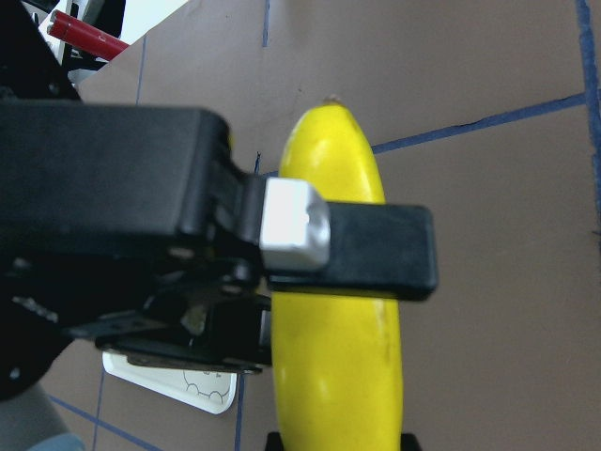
> What's the depth of the spot at [247, 175] in this frame in centimetres?
The spot at [247, 175] sits about 10.3 cm away.
> How far into the scene is the spot at [566, 213], counting from the camera in centimetres?
Approximately 34.1 cm.
> What is the depth value of the spot at [567, 67] in centimetres?
Around 35.9 cm.
> Hey, which is nearer the camera, the spot at [566, 312] or the spot at [211, 376]?
It looks like the spot at [566, 312] is nearer.
> Of the spot at [74, 325] and the spot at [574, 351], which sits deeper in the scene?
The farther one is the spot at [574, 351].
> Calculate the distance from the spot at [211, 376] to the spot at [566, 312]. (Unit: centimetres)
Around 44.5 cm.
> Please give distance of the spot at [247, 175] from the spot at [566, 213]. (Unit: centimetres)
My estimate is 32.5 cm.
